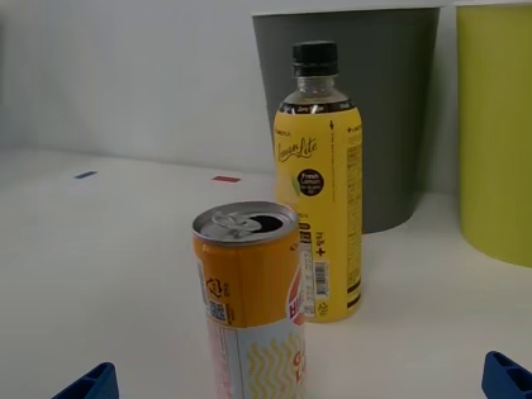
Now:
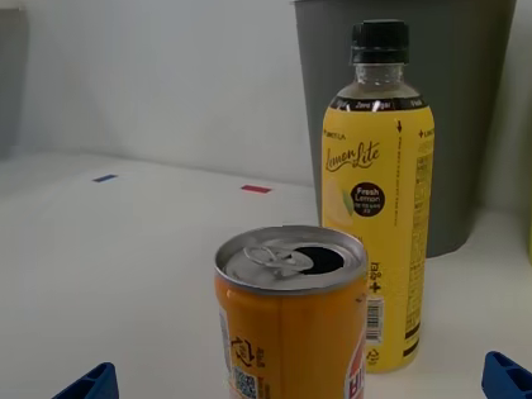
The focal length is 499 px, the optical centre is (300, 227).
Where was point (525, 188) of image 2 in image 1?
[460, 169]
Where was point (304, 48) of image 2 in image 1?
[262, 56]
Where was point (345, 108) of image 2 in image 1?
[290, 111]
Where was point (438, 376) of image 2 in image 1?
[376, 322]
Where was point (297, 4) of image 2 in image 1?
[256, 18]
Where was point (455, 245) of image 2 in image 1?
[399, 220]
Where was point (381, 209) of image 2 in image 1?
[322, 190]
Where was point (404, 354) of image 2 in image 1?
[348, 305]
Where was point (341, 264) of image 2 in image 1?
[280, 225]
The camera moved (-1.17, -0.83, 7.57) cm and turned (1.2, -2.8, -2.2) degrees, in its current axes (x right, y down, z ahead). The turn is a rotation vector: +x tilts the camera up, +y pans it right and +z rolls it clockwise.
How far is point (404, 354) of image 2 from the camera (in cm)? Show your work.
Same point in image 1: (348, 305)
Lens distortion: small
With the camera's turn undone = (348, 305) rotated by (-1.2, 2.8, 2.2) degrees = (370, 319)
Disparity in y = 319 − 354 = -35 px
Pixels from centre = 319 − 227 = 92 px
Depth = (focal length × move down − pixels from centre × move ahead) / disparity = (499 × (-0.83) − 92 × 7.57) / (-35) = (-414.17 − 696.44) / (-35) = -1110.61 / (-35) = 31.7 cm
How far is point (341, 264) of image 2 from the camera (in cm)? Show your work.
Same point in image 1: (280, 225)
Lens distortion: small
With the camera's turn undone = (280, 225) rotated by (-1.2, 2.8, 2.2) degrees = (304, 235)
Disparity in x = 304 − 341 = -37 px
Pixels from centre = 304 − 300 = 4 px
Depth = (focal length × move right − pixels from centre × move ahead) / disparity = (499 × (-1.17) − 4 × 7.57) / (-37) = (-583.83 − 30.28) / (-37) = -614.11 / (-37) = 16.6 cm
